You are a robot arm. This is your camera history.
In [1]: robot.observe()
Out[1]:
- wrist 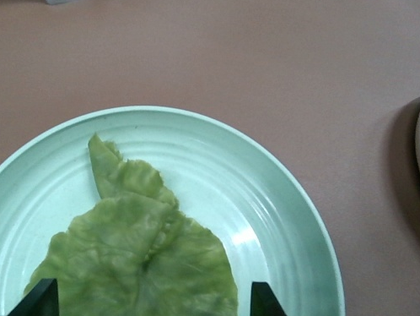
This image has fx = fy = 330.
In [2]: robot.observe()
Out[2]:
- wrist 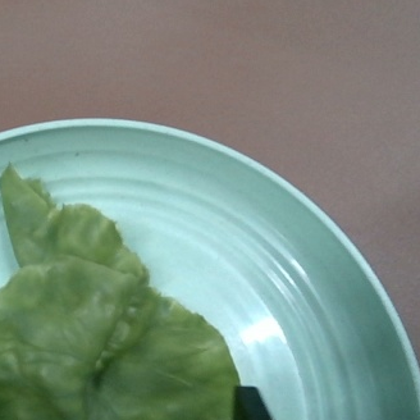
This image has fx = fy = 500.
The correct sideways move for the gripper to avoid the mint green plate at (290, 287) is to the left.
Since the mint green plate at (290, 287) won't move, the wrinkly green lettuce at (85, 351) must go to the right in the image to meet it.
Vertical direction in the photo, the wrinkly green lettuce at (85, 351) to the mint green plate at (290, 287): up.
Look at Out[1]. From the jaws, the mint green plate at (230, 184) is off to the right as seen in the photo.
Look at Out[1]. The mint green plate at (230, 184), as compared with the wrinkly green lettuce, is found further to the right in the image.
